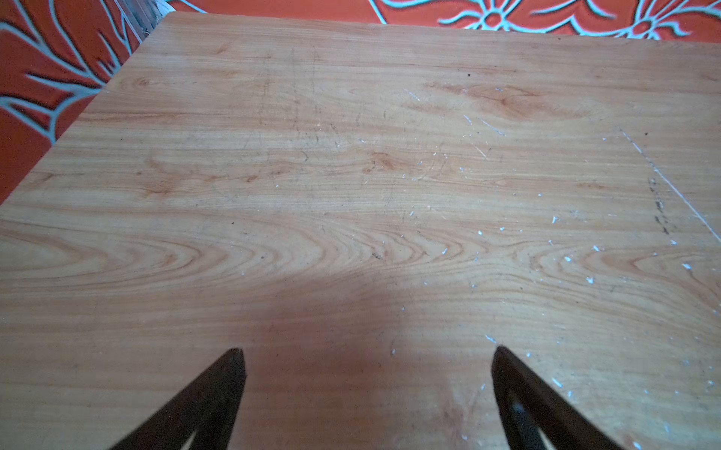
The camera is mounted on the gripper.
[request] So how far away from us is the spot at (70, 163) in this picture (mm)?
[reply] ~215mm
[request] The spot at (272, 34) or the spot at (367, 207): which one is nearer the camera?
[reply] the spot at (367, 207)
[request] Where along the depth axis is the spot at (360, 428), counting from the camera (mm)?
[reply] ~133mm
[request] I'm trying to figure out how much farther back the spot at (363, 27) is than the spot at (269, 120). Any idea (mm)?
[reply] ~105mm
[request] depth of the spot at (155, 286)
Give it in mm.
[reply] ~166mm
